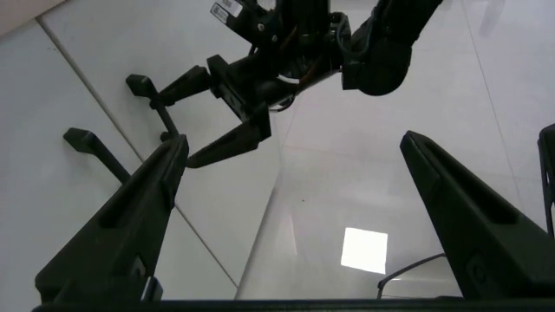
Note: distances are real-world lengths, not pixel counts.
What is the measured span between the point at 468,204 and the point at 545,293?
27 mm

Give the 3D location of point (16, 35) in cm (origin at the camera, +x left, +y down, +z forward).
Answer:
(19.1, -9.1, 20.6)

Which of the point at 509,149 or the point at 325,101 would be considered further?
the point at 325,101

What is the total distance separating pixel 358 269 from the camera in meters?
0.800

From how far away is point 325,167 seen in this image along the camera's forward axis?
1.025 m

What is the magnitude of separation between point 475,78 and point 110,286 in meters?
1.550

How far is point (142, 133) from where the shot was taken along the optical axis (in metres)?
0.338

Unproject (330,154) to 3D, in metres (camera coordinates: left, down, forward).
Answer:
(-0.205, -0.019, 1.058)

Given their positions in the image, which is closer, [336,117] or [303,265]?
[303,265]

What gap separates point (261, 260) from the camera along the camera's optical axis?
839 mm

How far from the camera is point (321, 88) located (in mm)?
1325

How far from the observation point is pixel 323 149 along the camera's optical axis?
3.540ft

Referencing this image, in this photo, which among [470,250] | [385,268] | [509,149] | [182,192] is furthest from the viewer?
[509,149]

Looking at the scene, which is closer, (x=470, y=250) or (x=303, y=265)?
(x=470, y=250)

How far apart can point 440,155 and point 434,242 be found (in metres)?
0.864

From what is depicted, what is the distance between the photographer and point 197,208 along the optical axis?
1.544ft

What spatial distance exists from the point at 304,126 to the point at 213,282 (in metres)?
0.765

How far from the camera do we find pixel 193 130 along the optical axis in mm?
440

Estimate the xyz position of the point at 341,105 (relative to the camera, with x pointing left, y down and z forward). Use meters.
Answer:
(-0.282, -0.235, 1.220)

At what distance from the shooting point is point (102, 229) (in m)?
0.079

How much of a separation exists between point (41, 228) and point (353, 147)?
968 millimetres

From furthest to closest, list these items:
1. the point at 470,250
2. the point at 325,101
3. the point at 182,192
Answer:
the point at 325,101 → the point at 182,192 → the point at 470,250

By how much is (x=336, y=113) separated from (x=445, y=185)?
1.133 metres
